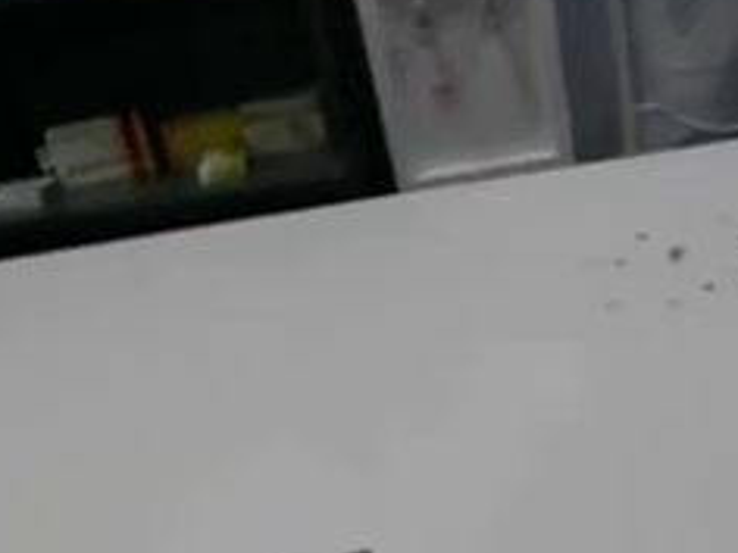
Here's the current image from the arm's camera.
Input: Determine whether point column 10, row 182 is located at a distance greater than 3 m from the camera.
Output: No
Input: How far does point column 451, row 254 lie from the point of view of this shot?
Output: From the viewpoint of this photo, point column 451, row 254 is 0.59 m away.
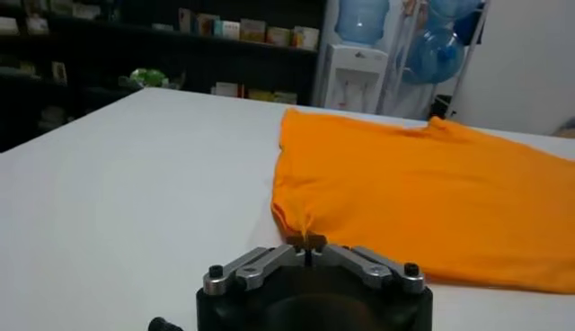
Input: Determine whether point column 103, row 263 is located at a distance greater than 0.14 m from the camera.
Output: Yes
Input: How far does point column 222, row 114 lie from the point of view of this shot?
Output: From the viewpoint of this photo, point column 222, row 114 is 0.57 m away.
